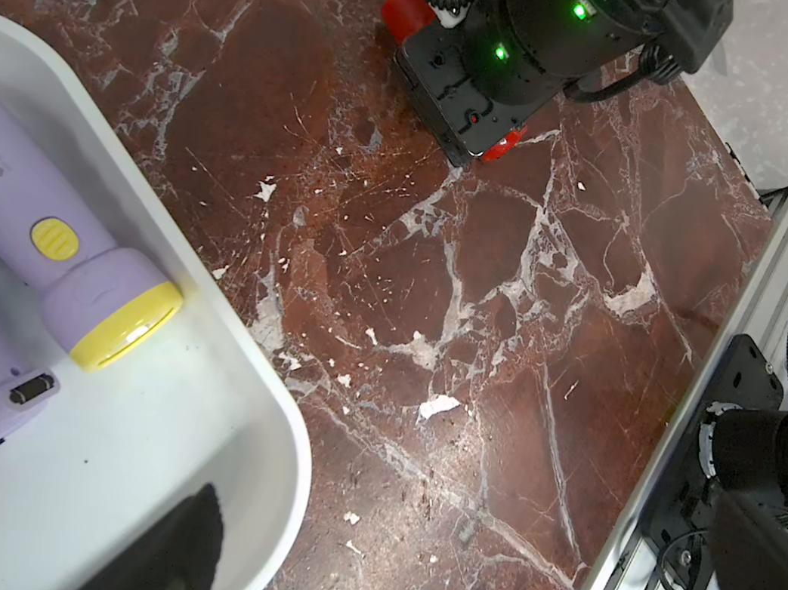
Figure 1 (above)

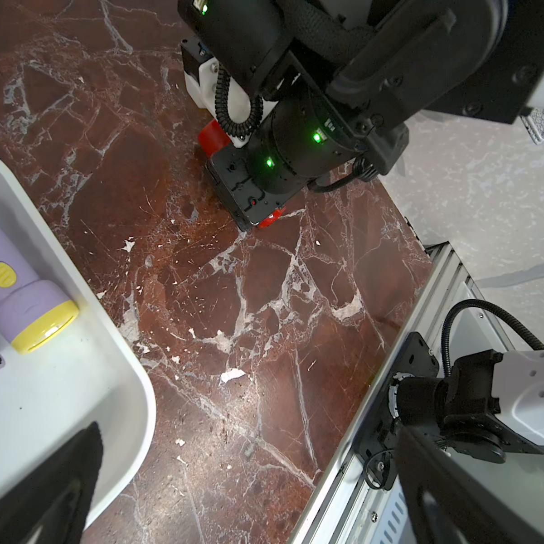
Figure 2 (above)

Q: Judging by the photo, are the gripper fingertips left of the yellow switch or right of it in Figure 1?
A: right
